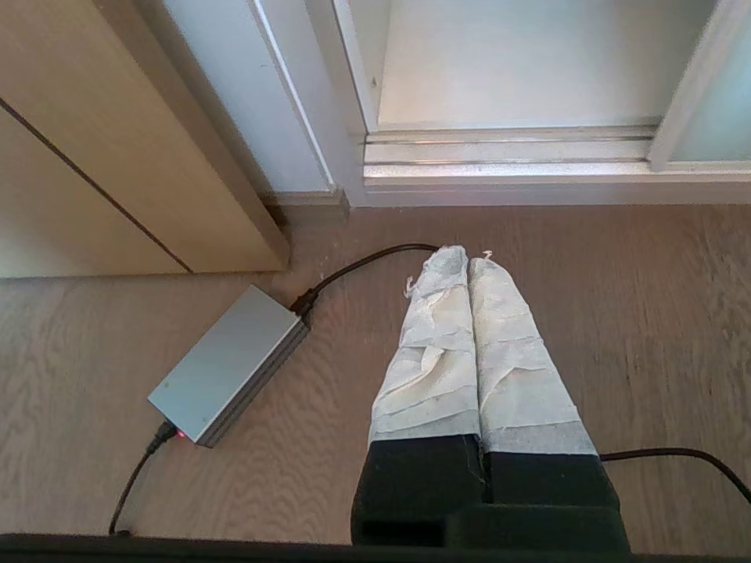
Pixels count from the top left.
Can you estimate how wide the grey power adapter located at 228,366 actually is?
about 10.8 centimetres

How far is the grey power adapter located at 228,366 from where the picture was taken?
about 68.7 centimetres

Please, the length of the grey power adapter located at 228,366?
about 20.5 centimetres

